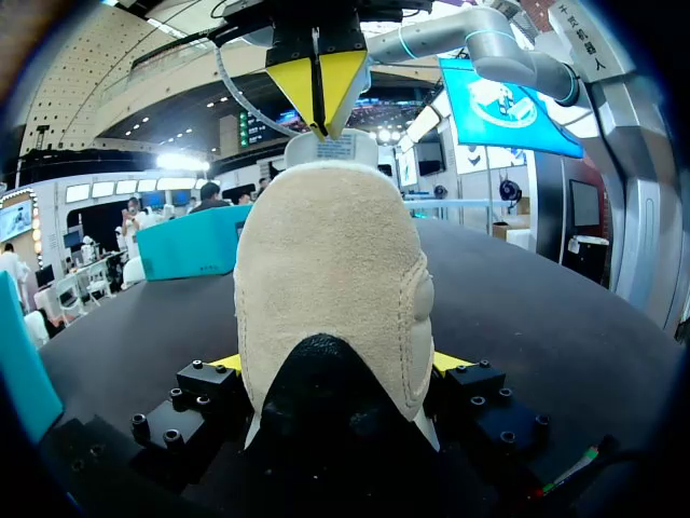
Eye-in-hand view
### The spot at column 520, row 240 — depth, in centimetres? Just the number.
147.8

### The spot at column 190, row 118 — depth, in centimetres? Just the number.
420.7

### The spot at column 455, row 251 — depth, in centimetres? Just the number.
41.7

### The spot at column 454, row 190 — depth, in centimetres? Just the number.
464.2

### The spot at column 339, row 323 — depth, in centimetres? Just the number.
5.8

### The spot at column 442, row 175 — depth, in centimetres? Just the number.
504.9

